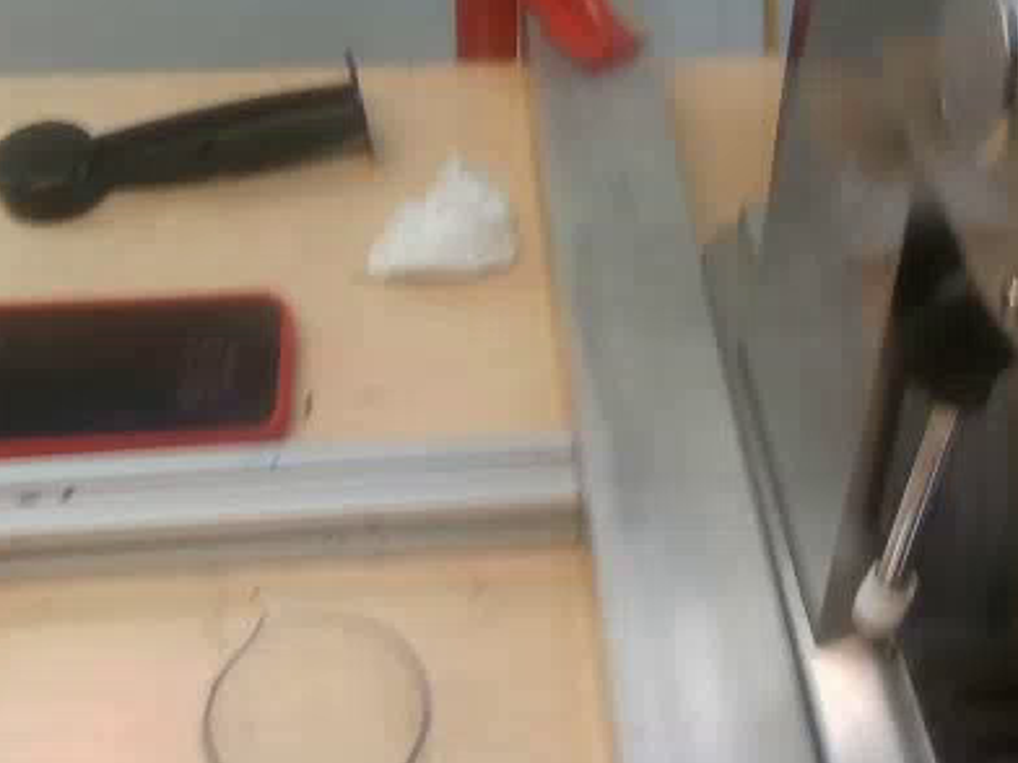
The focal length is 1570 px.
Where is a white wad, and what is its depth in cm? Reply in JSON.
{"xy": [447, 227], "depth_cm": 59.4}
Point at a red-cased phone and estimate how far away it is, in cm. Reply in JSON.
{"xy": [76, 375], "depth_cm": 55.4}
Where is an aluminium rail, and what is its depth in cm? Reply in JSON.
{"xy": [105, 499], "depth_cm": 50.3}
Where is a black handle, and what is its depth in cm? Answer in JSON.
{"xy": [180, 141], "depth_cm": 63.3}
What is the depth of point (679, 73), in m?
0.685
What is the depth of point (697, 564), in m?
0.457
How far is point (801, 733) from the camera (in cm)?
41.9
